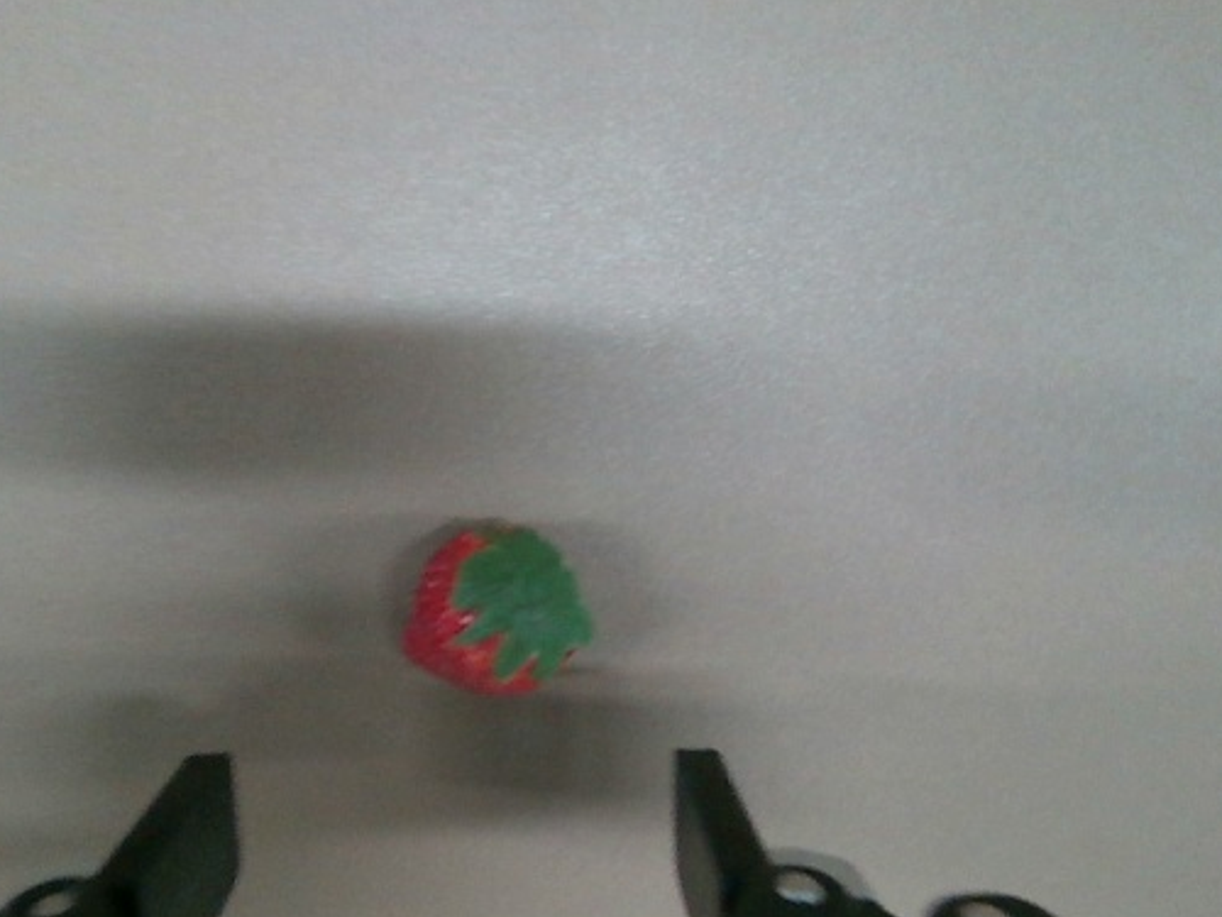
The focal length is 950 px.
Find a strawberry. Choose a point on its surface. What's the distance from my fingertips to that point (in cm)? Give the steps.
Where the fingertips would meet: at (457, 803), depth ≈ 16.4 cm
Strawberry: at (499, 619), depth ≈ 17.2 cm
Ahead = object depth - fingertip depth = 17.2 - 16.4 = 0.8 cm
Right of the fingertips ≈ 0.7 cm
Down from the fingertips ≈ -3.0 cm
Distance = √(ahead² + right² + down²) = √(0.8² + 0.7² + (-3.0)²) = 3.2 cm
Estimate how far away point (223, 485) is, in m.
0.183
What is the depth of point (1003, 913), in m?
0.106
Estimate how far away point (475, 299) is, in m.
0.180
